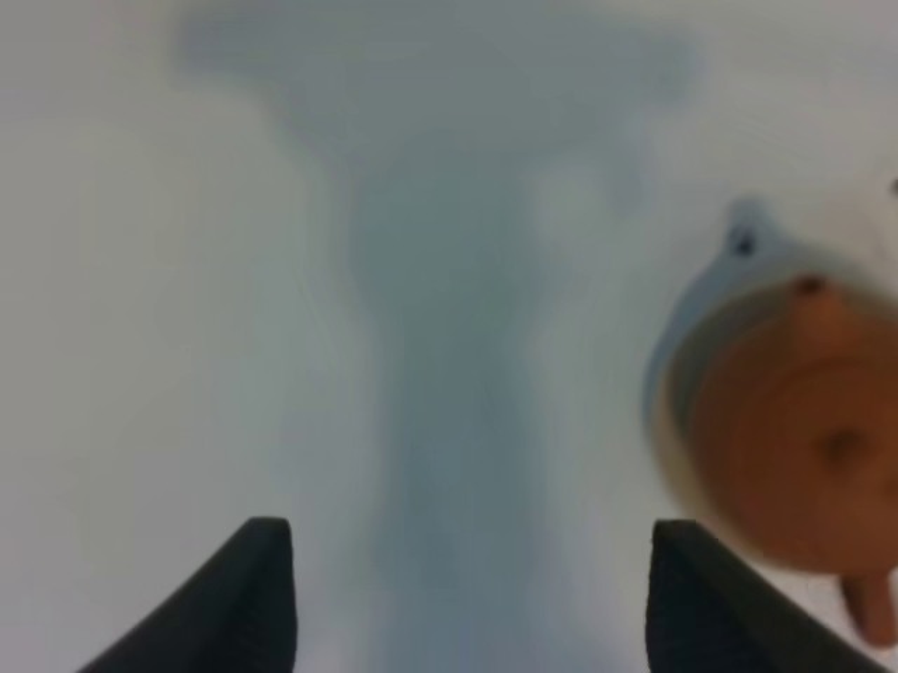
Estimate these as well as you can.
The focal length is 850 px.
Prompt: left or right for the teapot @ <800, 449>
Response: Right.

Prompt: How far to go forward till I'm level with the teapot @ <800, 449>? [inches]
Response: About 4.5 inches.

